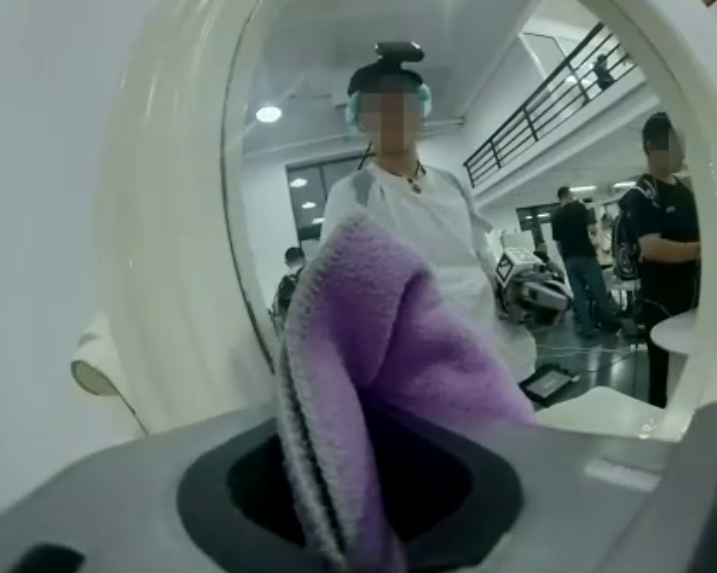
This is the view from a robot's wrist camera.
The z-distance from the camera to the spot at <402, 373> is 4.2 in.
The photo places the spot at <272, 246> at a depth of 224.3 in.
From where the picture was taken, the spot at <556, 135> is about 130.4 in away.
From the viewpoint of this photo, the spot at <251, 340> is 4.0 in away.
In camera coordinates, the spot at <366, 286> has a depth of 3.9 in.
